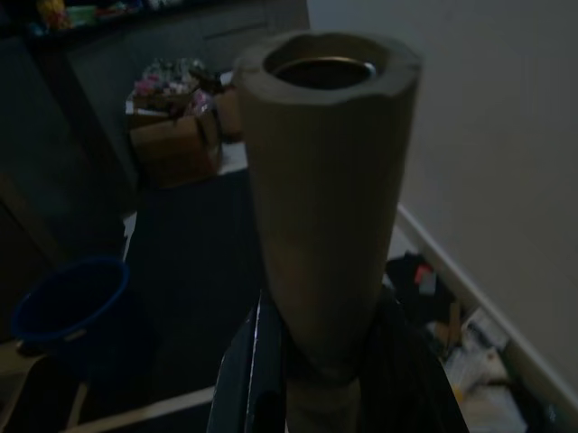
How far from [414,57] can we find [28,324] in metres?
1.084

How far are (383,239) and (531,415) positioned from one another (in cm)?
86.5

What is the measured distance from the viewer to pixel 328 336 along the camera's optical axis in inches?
2.88

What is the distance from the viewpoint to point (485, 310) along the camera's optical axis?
2.737 ft

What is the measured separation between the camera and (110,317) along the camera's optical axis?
857mm

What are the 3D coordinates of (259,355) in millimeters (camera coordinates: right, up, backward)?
(-6, -27, -70)

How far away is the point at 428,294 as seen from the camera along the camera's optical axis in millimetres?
989

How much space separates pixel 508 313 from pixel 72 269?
1071 millimetres

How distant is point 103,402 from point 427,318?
2.762 feet

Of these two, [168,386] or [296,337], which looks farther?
[168,386]

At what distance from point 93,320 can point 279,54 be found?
3.000ft

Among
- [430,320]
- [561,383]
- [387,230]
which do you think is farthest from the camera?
[430,320]

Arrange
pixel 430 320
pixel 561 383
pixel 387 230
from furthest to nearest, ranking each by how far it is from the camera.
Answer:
1. pixel 430 320
2. pixel 561 383
3. pixel 387 230

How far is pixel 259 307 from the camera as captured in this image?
8.0cm

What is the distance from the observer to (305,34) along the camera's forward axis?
69 millimetres

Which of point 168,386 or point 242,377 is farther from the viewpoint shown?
point 168,386

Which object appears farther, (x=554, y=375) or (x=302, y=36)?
(x=554, y=375)

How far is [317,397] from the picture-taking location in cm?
8.7

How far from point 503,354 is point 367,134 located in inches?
34.56

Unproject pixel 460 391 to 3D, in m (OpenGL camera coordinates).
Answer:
(0.326, -0.343, -0.696)

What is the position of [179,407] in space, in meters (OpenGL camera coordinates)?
(-0.260, -0.465, -0.870)

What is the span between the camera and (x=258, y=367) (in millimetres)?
68

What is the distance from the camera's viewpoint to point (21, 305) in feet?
2.932
